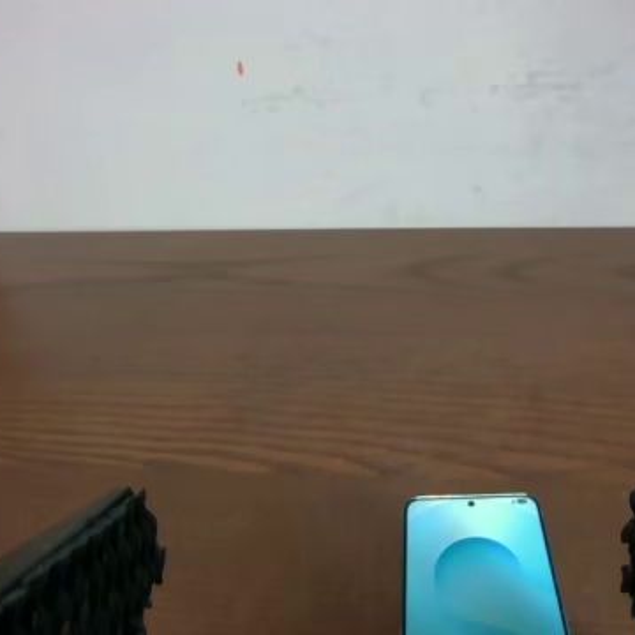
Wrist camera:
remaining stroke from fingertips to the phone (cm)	11
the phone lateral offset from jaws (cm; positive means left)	-4
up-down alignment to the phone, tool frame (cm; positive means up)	-15
